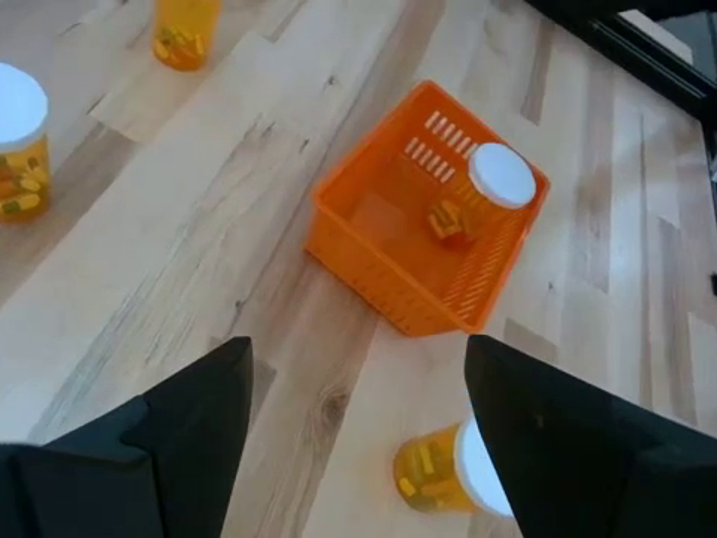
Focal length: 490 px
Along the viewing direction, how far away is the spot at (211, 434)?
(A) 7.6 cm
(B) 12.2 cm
A
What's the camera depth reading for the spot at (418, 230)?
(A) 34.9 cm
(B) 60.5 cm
A
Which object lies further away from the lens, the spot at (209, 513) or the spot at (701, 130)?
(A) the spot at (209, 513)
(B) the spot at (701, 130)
B
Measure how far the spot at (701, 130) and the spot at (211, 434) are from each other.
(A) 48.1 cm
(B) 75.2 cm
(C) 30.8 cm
B
